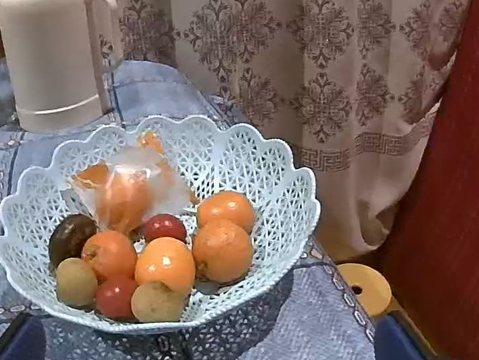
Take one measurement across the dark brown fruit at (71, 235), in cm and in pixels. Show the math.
Physical size ≈ 4.1 cm
Opposite edges: (51, 265), (86, 215)
Size in the image = sqrt((86 - 51)^2 + (265 - 215)^2) = 61 px
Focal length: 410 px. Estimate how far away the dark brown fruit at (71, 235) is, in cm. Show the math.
Distance = focal length * physical size / size in the image = 410 * 4.1 / 61 = 27.6 cm
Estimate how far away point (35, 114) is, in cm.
47.0
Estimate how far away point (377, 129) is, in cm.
88.6
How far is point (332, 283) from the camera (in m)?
0.277
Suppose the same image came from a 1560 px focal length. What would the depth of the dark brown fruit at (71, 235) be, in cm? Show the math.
Distance = focal length * physical size / size in the image = 1560 * 4.1 / 61 = 104.9 cm
